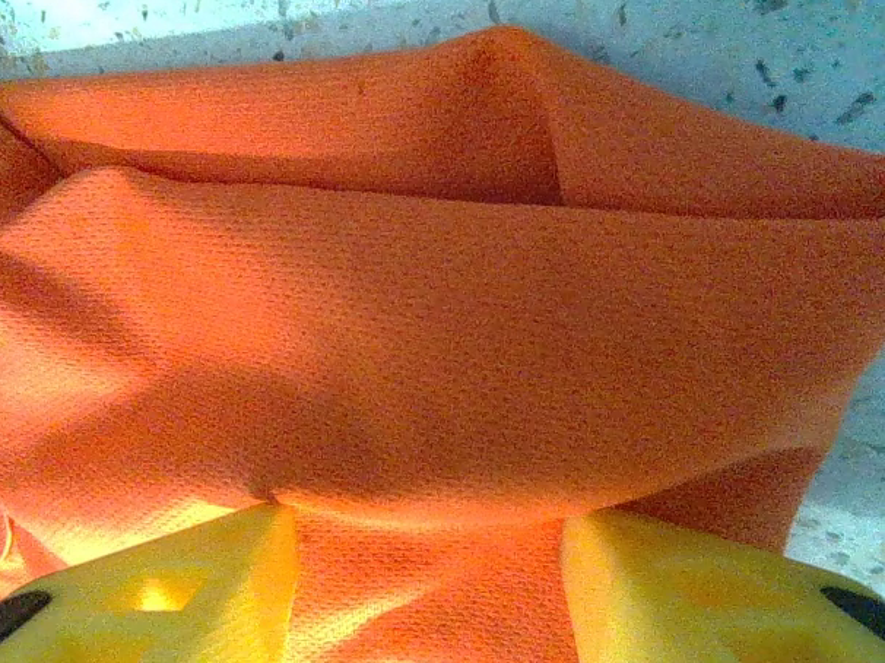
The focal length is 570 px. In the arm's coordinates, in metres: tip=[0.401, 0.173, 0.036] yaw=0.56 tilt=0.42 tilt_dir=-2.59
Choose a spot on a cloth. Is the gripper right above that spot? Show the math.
Cloth: at (470, 291)
Spot straight below the gripper: (428, 530)
Gap right in the picture ≈ 0.005 m
Gap up in the picture ≈ 0.042 m
Picture right, in the arm's axes = (cos(yaw), sin(yaw)) = (cos(0.56), sin(0.56)) = (0.847, 0.531)
Picture up, in the arm's axes = (-sin(yaw), cos(yaw)) = (-0.531, 0.847)
Move = gap right · picture right + gap up · picture up = 0.005 · (0.847, 0.531) + 0.042 · (-0.531, 0.847) = (-0.018, 0.038) m
Goal = tip + move = (0.401, 0.173) + (-0.018, 0.038) = (0.383, 0.211) m
Length of the move = √((-0.018)² + 0.038²) = 0.042 m
Lined up (within 0.02 m)? 0.042 ≥ 0.02, so no
